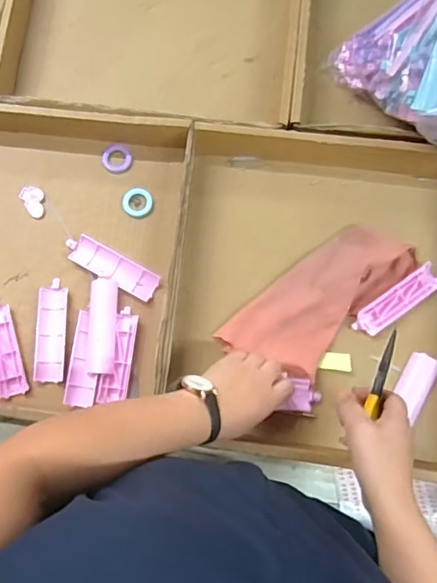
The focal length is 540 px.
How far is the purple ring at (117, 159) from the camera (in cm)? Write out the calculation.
Endpoints: (100, 159), (133, 159)
Actual size ≈ 4.3 cm
Size in the image = 133 - 100 = 33 px
Depth = focal length * actual size / size in the image = 540 * 4.3 / 33 = 70.4 cm
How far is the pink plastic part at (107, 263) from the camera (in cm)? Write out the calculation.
Endpoints: (66, 240), (156, 290)
Actual size ≈ 12.7 cm
Size in the image = sqrt((156 - 66)^2 + (290 - 240)^2) = 103 px
Depth = focal length * actual size / size in the image = 540 * 12.7 / 103 = 66.6 cm
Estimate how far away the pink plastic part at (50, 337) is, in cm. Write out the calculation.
Endpoints: (54, 278), (49, 383)
Actual size ≈ 12.7 cm
Size in the image = sqrt((54 - 49)^2 + (383 - 278)^2) = 105 px
Depth = focal length * actual size / size in the image = 540 * 12.7 / 105 = 65.3 cm
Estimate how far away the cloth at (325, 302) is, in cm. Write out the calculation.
Endpoints: (214, 335), (413, 249)
Actual size ≈ 25.7 cm
Size in the image = sqrt((413 - 214)^2 + (335 - 249)^2) = 217 px
Depth = focal length * actual size / size in the image = 540 * 25.7 / 217 = 64.0 cm
